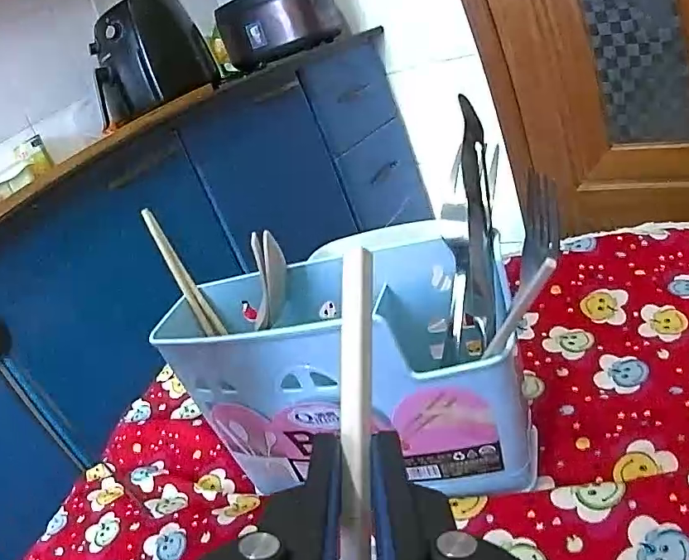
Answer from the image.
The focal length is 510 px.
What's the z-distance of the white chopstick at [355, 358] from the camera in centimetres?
approximately 12.9 cm

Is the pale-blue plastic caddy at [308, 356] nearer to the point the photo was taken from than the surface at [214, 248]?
yes

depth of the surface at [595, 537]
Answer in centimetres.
approximately 20.1 cm

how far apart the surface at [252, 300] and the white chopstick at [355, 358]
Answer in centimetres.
approximately 19.0 cm

